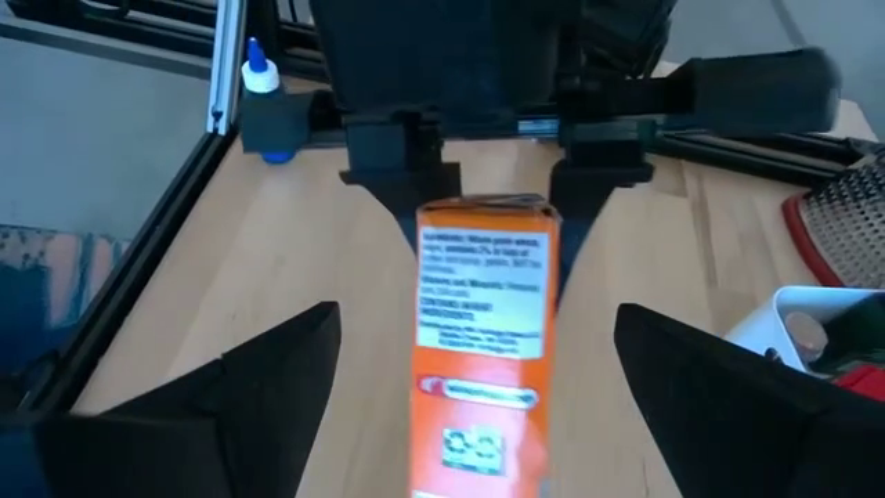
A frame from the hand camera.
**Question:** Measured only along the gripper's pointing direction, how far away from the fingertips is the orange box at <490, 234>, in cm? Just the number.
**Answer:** 2.5

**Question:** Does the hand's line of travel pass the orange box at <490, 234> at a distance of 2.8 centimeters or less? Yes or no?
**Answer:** Yes

